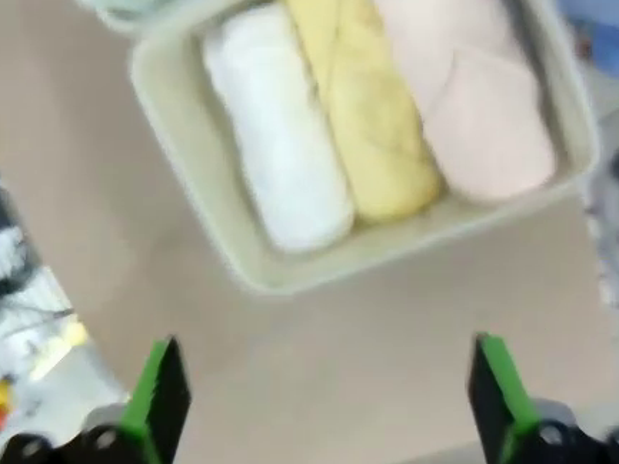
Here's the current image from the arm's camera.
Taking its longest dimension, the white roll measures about 20.2 cm.
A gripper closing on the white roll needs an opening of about 7.3 cm.
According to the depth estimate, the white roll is 41.1 cm from the camera.
